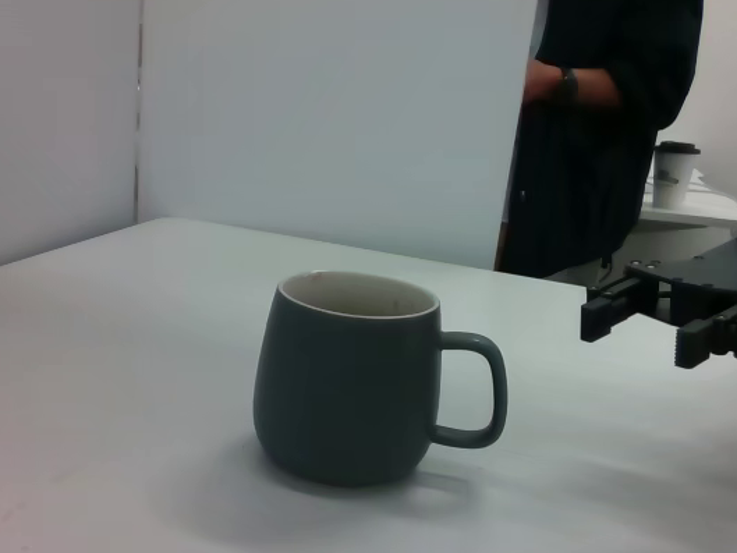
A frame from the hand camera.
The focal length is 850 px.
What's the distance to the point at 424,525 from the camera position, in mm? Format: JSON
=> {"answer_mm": 383}
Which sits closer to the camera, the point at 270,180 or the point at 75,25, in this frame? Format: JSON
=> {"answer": "point at 75,25"}
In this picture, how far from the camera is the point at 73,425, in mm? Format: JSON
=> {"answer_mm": 440}
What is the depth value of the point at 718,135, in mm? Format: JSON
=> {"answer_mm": 1946}
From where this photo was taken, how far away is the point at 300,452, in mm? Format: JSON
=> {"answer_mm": 404}
